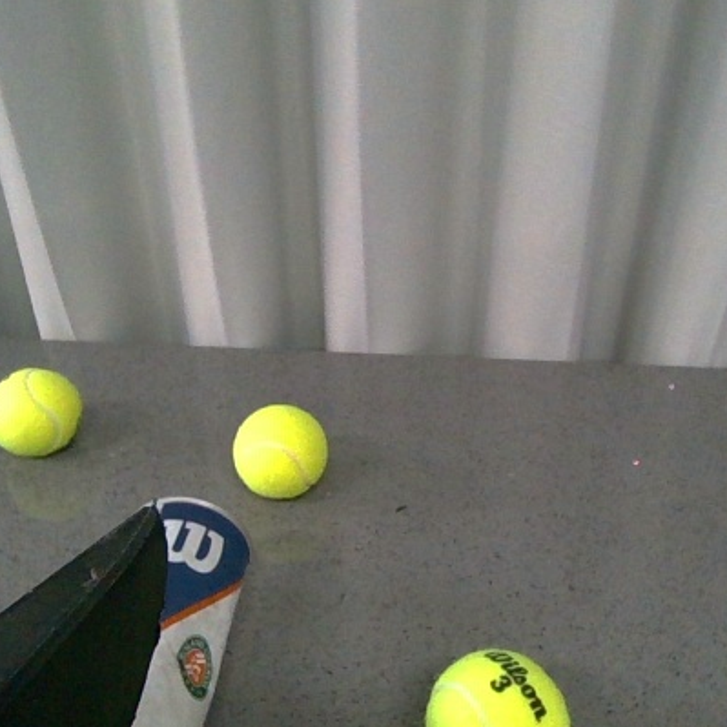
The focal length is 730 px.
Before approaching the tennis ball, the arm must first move 3.5 cm to the right and 22.0 cm down.
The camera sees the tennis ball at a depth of 31.4 cm.
